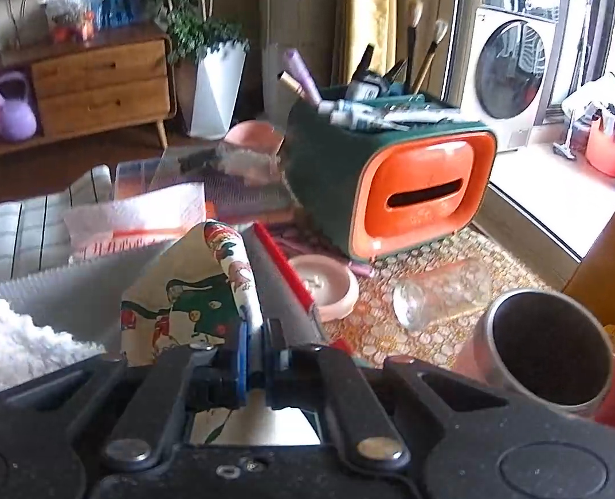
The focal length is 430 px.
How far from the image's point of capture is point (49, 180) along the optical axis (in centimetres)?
135.0

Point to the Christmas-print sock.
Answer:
(196, 301)

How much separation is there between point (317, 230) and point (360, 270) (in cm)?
7.1

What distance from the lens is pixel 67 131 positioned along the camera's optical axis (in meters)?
1.322

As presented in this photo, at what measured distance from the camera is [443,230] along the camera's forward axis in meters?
0.435

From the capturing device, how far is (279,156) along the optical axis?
44.7 centimetres

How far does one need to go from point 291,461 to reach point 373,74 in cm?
40.4

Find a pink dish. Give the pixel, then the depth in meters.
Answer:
(322, 281), 0.394 meters

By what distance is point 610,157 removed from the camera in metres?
1.791

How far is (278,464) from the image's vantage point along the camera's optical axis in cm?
5.5

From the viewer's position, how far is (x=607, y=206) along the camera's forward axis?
163.6 cm

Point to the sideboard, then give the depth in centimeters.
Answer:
(98,82), 127.4 centimeters

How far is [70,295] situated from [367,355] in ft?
0.755

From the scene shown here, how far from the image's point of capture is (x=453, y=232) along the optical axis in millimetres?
444

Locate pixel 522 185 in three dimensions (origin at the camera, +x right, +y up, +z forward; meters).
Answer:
(0.932, 0.258, 1.659)

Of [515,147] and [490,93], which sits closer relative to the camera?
[490,93]

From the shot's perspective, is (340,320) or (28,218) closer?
(340,320)

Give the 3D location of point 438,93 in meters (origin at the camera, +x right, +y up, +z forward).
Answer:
(0.487, 0.553, 1.426)

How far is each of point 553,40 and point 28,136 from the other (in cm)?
230.1

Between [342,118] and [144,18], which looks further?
[144,18]

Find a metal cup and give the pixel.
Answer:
(545, 346)
